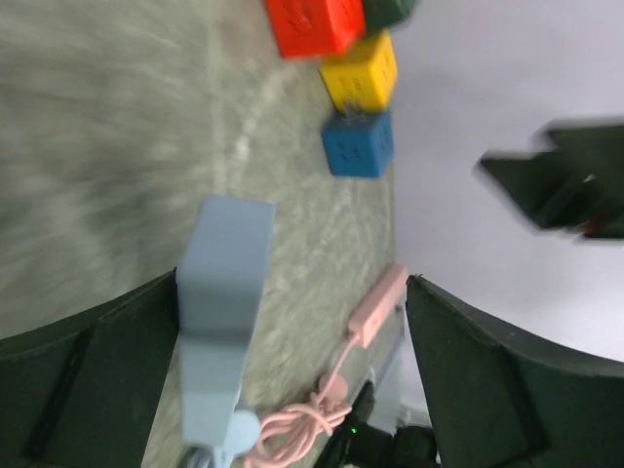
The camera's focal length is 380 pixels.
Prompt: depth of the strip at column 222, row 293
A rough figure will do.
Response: 12 cm

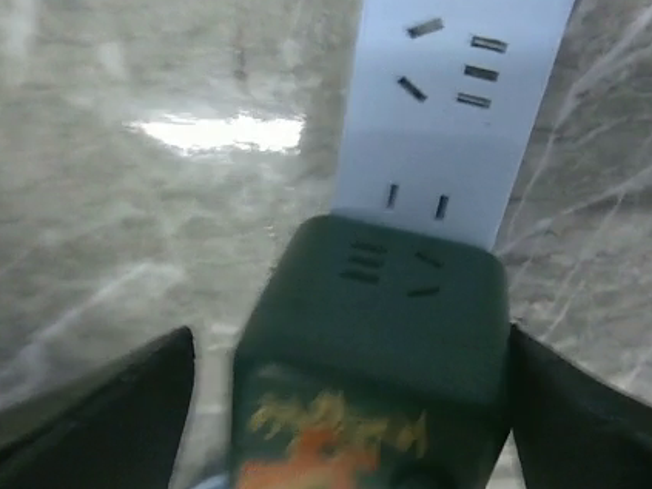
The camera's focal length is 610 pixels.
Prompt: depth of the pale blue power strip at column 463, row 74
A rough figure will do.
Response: 14 cm

